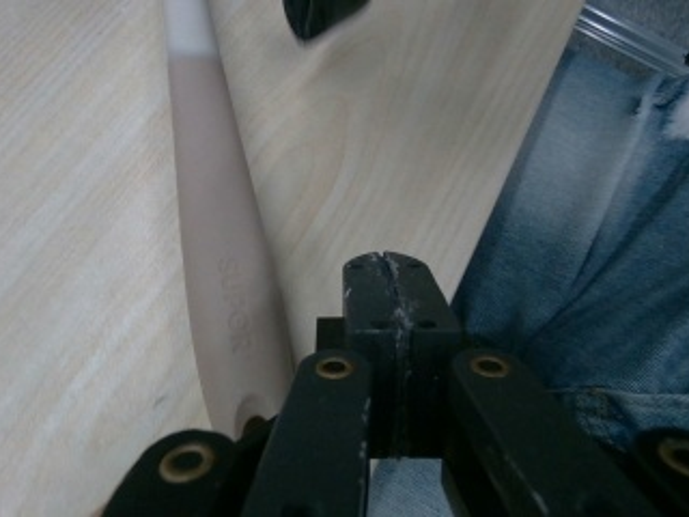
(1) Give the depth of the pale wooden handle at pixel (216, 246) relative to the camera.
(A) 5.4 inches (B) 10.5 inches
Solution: A
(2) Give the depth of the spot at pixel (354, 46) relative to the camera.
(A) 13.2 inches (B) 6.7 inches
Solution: B
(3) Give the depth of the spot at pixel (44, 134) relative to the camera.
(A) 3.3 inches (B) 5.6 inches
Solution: B
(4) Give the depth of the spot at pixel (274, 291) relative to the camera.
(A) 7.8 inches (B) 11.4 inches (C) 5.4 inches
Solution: C
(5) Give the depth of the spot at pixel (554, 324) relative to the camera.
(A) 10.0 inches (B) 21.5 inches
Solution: A
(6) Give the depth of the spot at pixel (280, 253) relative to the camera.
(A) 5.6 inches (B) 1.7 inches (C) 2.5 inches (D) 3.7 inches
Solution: A
